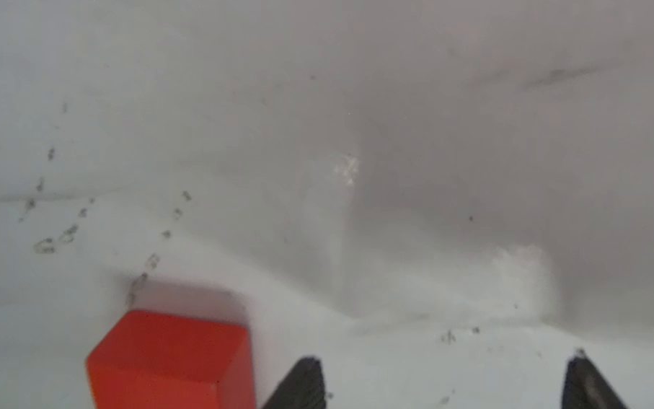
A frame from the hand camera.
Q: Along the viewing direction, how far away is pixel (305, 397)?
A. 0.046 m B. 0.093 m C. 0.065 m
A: B.
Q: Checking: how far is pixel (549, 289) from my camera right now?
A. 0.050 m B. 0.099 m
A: B.
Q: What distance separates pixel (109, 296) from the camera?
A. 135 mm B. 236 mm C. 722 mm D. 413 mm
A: A.
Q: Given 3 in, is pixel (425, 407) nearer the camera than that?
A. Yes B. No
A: B.
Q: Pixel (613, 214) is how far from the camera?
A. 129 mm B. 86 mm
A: B.
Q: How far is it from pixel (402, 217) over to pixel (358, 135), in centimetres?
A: 1.9 cm
